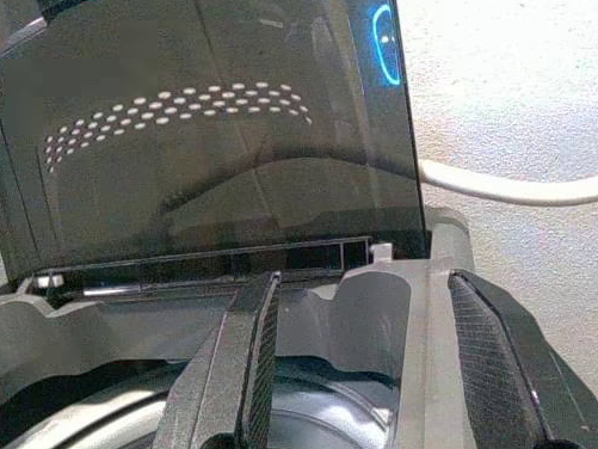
1. Find the depth of the spot at x=383, y=207.
Its depth is about 372 millimetres.
2. Give me the range from the camera to the spot at x=585, y=59.
Roughly 453 millimetres.
3. Straight-line distance, the spot at x=98, y=429 to the spot at x=464, y=250?
My estimate is 398 millimetres.
4. Say the depth of the spot at x=464, y=250.
363 millimetres from the camera.
5. Report the point-to-point distance between the spot at x=75, y=159 and the spot at x=585, y=59.
Around 494 millimetres, point to point.
6. what is distance of the spot at x=140, y=13 to the camera
Maybe 385 millimetres.
